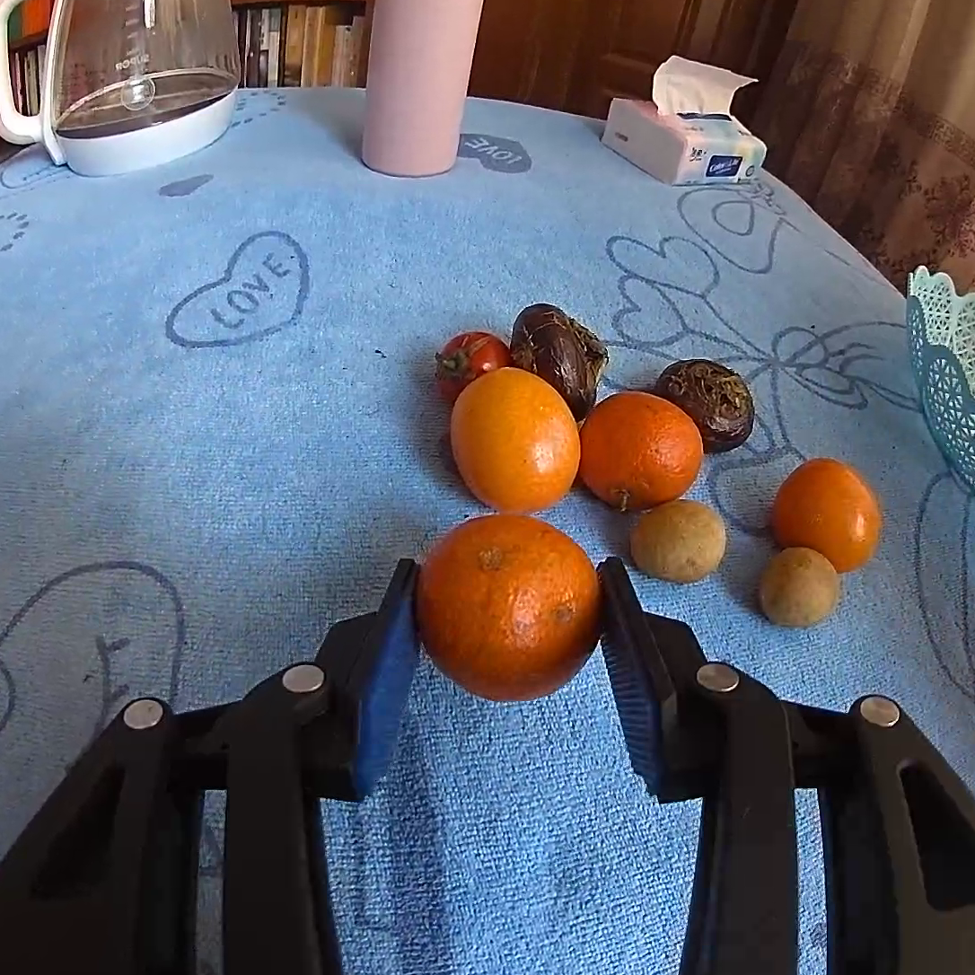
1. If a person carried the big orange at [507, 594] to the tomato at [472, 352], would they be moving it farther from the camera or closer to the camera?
Farther
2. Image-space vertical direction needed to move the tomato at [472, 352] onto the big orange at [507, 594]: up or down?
Down
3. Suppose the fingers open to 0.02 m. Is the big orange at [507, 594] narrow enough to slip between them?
No
